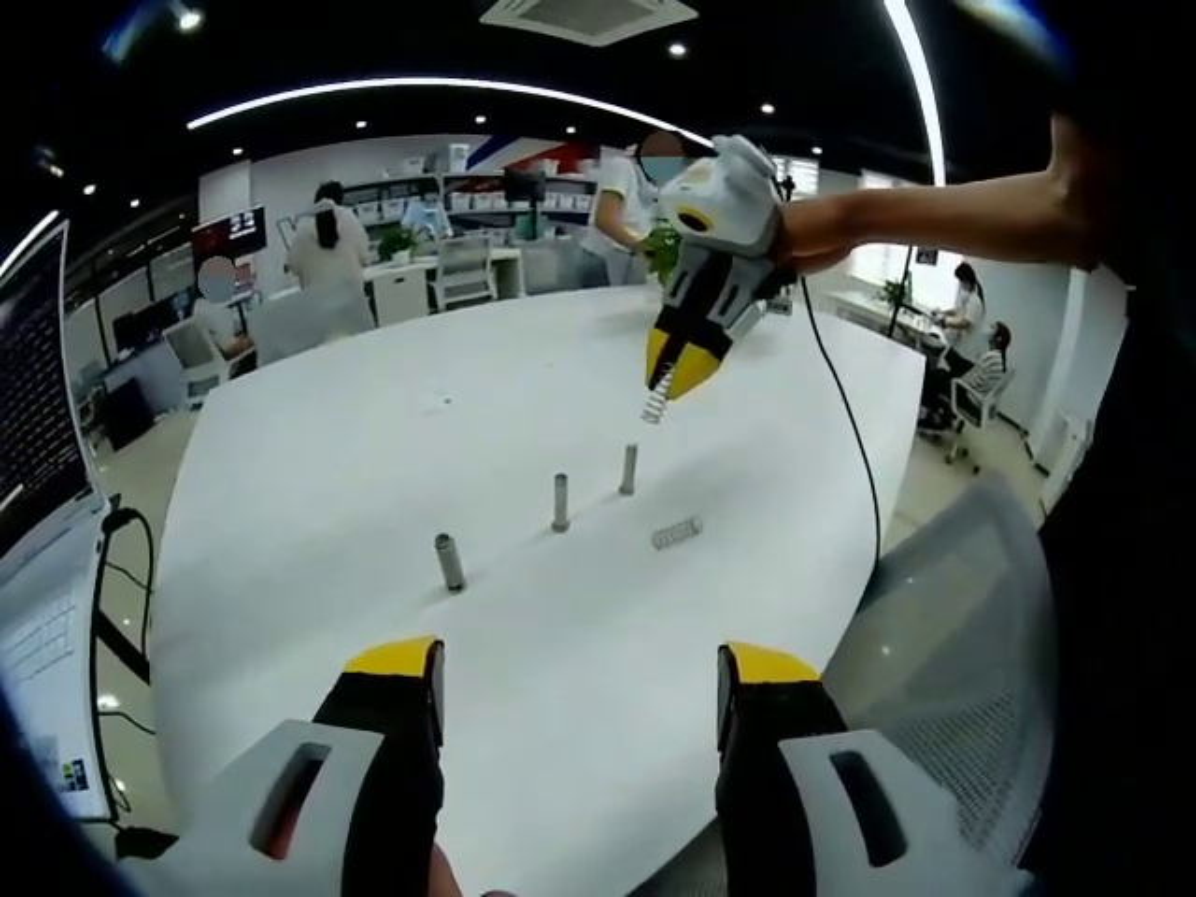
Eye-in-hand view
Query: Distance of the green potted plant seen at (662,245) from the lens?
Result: 78.7 cm
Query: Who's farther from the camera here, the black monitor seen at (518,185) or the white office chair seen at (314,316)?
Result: the black monitor
